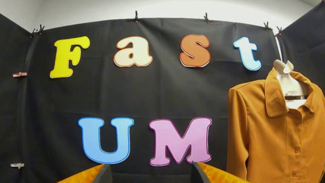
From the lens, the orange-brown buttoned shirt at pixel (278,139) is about 38 cm away.
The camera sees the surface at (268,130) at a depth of 39 cm.
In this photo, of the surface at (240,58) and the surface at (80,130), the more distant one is the surface at (240,58).
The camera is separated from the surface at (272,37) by 112 cm.
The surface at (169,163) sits 87 cm from the camera.
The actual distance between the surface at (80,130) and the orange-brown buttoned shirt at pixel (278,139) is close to 98 cm.
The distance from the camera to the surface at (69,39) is 101 cm.
